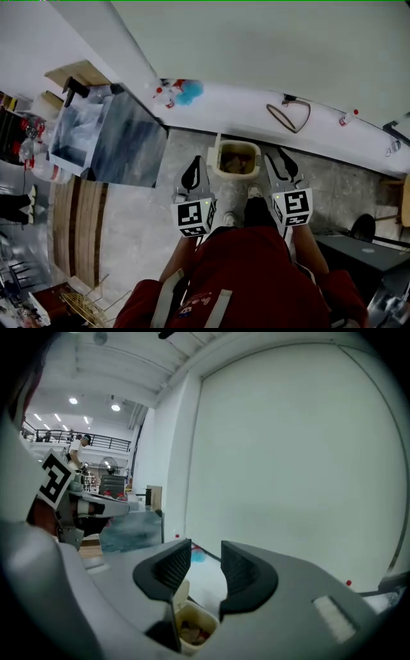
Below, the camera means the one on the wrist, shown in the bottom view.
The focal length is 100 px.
farther one between the surface at (285, 469) and the surface at (214, 476) ... The surface at (214, 476)
lens-to-surface at (132, 448) distance ... 198.0 inches
proximity winner the surface at (129, 419) vs the surface at (186, 528) ... The surface at (186, 528)
closer one (the surface at (221, 572), the surface at (284, 531)) ... The surface at (284, 531)
3D distance between the surface at (214, 476) and the surface at (186, 528) ... 23.1 inches
